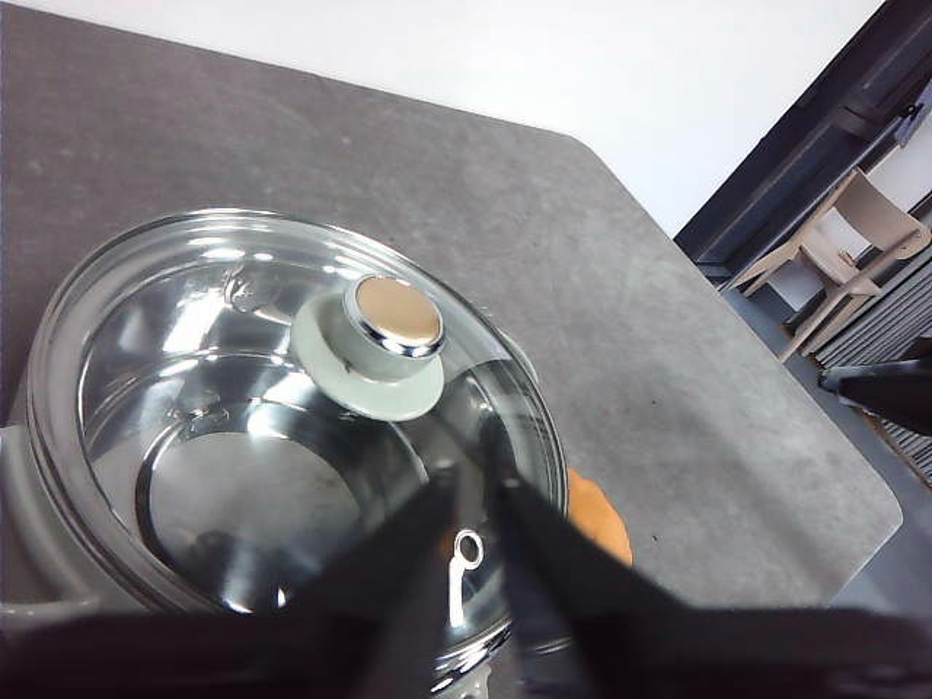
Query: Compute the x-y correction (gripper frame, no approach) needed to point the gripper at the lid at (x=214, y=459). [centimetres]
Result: 14.7 centimetres to the left, then 11.5 centimetres down
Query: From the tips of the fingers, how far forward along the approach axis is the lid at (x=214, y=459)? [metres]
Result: 0.219 metres
